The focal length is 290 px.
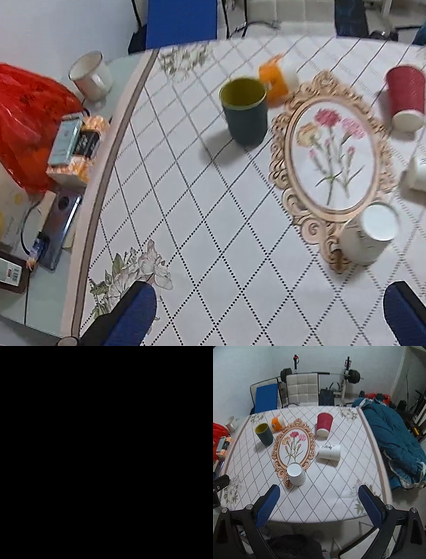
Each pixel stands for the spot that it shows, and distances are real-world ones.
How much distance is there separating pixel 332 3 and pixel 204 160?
1052mm

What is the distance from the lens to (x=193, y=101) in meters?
0.586

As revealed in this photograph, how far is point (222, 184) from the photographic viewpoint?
0.475 m

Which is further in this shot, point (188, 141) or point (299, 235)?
point (188, 141)

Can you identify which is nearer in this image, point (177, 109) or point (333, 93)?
point (333, 93)

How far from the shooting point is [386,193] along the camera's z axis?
0.402 metres

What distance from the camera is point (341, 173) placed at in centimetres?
43.7

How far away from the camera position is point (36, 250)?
18.78 inches

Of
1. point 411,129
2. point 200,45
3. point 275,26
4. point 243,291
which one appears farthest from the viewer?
point 275,26

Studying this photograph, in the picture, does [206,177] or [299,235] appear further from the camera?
[206,177]

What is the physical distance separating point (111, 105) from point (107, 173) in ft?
0.629

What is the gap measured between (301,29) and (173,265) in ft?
3.739

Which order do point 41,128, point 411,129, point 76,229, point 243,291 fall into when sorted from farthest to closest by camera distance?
point 41,128, point 76,229, point 411,129, point 243,291

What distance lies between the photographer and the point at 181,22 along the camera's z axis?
1.058 metres

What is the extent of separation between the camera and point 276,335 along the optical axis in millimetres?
341

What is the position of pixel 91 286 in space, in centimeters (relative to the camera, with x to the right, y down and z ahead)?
(-21.7, 18.4, 43.9)

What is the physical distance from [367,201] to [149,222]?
35.6 centimetres

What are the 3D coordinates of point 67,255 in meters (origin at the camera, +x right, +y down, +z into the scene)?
(-0.281, 0.145, 0.481)

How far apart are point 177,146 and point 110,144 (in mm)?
155

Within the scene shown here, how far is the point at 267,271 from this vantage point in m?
0.388

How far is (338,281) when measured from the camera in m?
0.356

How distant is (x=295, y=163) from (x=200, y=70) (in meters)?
0.323

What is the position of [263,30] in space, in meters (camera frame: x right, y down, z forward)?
(0.198, -0.643, 1.163)
